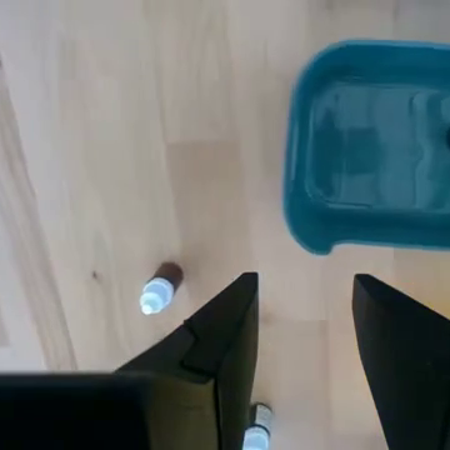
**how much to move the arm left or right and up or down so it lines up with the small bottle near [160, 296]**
7.8 centimeters left, 7.2 centimeters down

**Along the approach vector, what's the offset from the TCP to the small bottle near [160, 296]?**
11.8 centimeters

